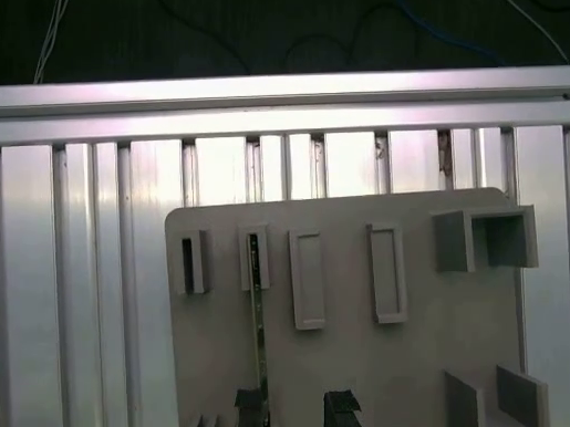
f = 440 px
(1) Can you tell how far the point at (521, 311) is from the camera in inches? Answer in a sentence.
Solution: I'd say 10.8 inches.
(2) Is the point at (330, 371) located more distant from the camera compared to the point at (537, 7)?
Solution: No.
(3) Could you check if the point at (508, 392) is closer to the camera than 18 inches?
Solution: Yes.
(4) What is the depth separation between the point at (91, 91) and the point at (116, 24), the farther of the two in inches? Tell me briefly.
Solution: By about 33.4 inches.
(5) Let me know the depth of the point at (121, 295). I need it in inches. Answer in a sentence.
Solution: The depth is 10.3 inches.
